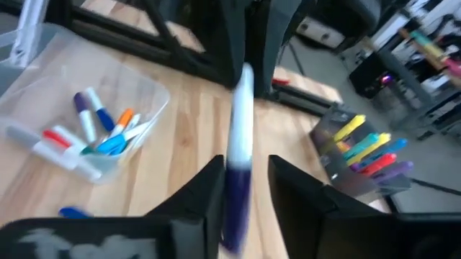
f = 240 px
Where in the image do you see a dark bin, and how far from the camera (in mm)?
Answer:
[338, 155], 475 mm
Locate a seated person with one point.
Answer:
There isn't a seated person in this view.
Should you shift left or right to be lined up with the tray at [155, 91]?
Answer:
left
